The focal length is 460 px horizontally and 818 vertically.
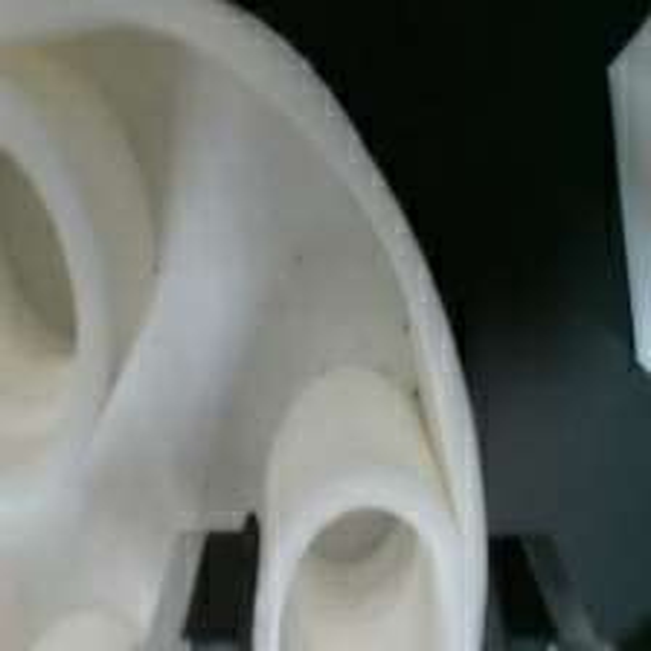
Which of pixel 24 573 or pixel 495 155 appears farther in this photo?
pixel 24 573

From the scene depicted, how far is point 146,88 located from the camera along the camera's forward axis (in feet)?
0.301

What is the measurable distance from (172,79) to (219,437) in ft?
0.148

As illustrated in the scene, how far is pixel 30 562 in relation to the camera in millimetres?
108

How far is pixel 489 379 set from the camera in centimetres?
9.4

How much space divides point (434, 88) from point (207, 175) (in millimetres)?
47

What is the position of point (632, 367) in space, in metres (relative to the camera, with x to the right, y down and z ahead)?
(0.063, 0.006, 0.096)

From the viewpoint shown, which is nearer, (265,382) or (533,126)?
(533,126)

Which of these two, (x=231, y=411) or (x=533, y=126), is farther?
(x=231, y=411)

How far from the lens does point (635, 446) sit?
99 mm

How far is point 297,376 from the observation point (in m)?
0.104

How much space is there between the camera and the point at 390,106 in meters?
0.082

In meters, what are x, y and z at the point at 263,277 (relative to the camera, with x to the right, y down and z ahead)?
(-0.015, -0.005, 0.101)

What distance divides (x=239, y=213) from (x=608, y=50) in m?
0.073

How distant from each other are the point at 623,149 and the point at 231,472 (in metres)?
0.089

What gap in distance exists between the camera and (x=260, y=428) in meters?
0.106

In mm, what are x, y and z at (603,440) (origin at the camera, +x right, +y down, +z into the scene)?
(58, 14, 98)

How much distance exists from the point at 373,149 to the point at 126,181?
0.164 ft

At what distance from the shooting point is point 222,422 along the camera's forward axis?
10.6 centimetres

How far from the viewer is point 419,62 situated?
0.081m
